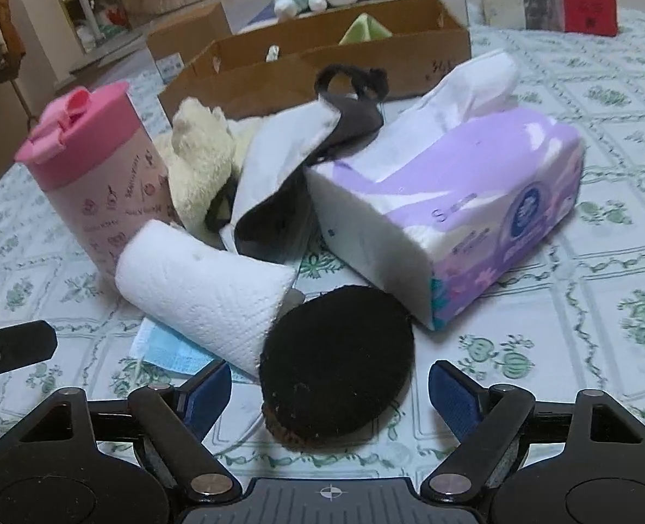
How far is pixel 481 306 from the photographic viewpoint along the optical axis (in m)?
0.200

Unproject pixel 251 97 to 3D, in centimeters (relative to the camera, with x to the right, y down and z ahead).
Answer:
(-7.4, -17.1, 39.6)

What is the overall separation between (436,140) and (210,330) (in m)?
0.151

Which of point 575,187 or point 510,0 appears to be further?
point 510,0

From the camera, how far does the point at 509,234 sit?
0.599 ft

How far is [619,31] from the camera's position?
1.437 feet

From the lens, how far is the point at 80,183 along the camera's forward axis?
0.690ft

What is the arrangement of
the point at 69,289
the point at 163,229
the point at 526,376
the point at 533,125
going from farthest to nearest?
the point at 69,289 > the point at 163,229 > the point at 533,125 > the point at 526,376

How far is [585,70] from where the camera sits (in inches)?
14.00

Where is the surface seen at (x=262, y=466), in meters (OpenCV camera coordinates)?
(-0.028, 0.096, 0.174)

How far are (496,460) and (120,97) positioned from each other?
0.252 m

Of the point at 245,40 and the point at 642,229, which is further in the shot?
the point at 245,40

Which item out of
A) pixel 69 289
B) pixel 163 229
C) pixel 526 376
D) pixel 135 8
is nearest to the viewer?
pixel 526 376

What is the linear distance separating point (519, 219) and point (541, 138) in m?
0.048

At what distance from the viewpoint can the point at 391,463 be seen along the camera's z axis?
161 millimetres

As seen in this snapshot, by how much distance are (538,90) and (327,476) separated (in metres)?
0.388

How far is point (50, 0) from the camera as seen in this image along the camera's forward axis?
1300 millimetres

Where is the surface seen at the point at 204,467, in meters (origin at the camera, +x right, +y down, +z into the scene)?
(-0.020, 0.035, 0.062)

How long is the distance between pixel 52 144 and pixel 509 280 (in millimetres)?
262

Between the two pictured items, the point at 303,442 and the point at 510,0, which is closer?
the point at 303,442

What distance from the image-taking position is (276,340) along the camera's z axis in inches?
7.55

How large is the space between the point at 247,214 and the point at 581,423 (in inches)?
7.93

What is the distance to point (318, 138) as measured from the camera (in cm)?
20.9
